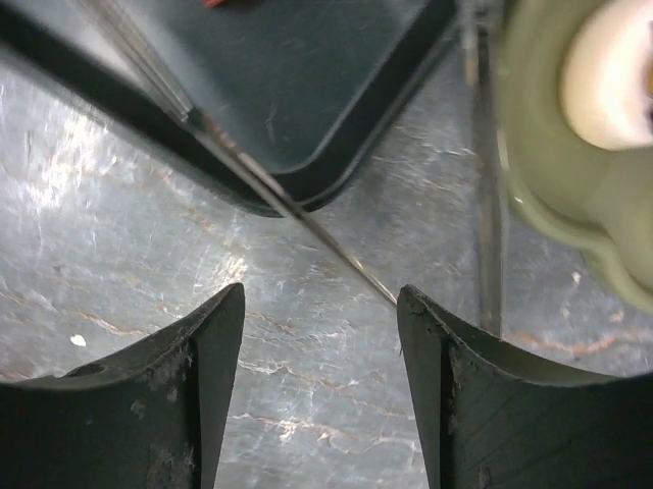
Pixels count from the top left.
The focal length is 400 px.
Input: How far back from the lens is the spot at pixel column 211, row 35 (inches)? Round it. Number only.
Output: 7
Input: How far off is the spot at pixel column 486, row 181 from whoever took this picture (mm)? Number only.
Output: 211
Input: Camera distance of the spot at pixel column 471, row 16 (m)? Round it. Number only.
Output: 0.18
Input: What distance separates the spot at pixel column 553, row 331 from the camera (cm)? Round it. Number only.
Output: 26
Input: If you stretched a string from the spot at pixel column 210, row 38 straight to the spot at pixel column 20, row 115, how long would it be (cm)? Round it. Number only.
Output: 9
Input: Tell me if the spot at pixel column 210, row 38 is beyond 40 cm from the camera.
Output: nope
